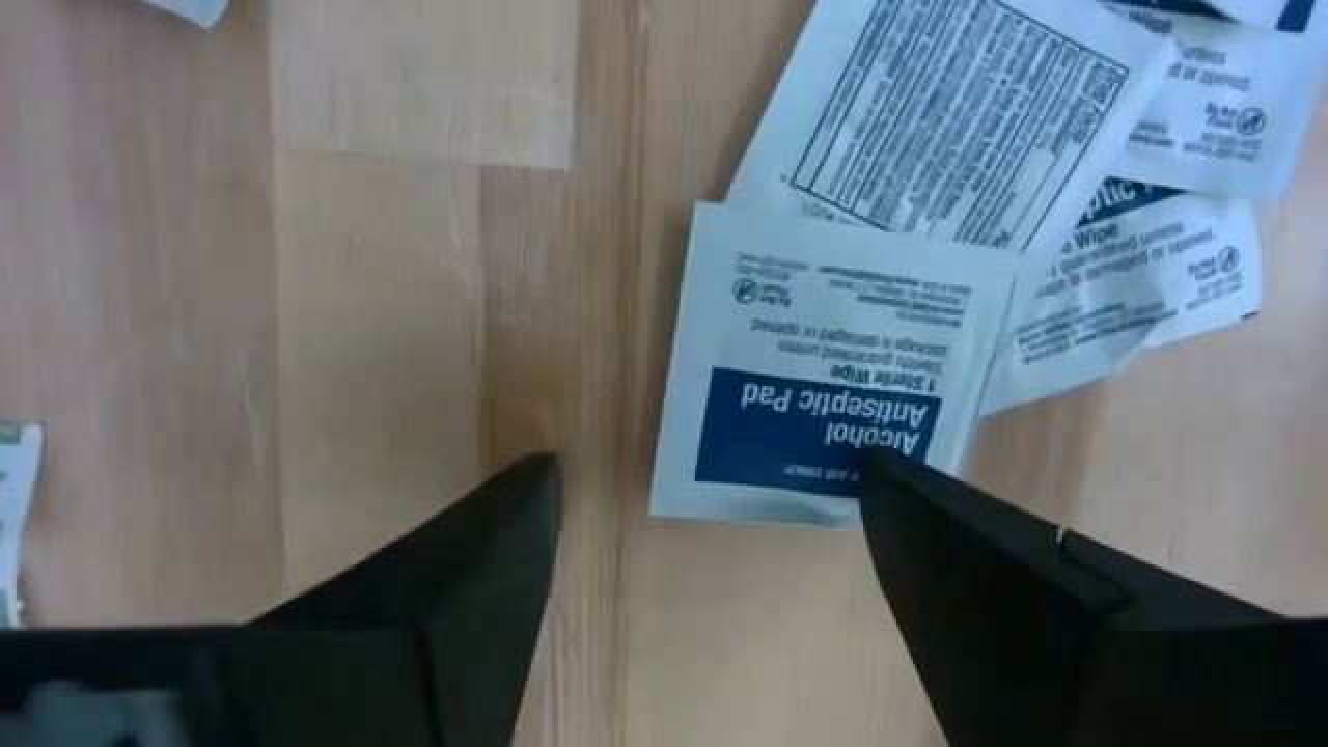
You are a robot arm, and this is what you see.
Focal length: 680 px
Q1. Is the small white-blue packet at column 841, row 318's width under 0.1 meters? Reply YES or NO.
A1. YES

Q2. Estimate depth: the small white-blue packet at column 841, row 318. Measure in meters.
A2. ~0.096 meters

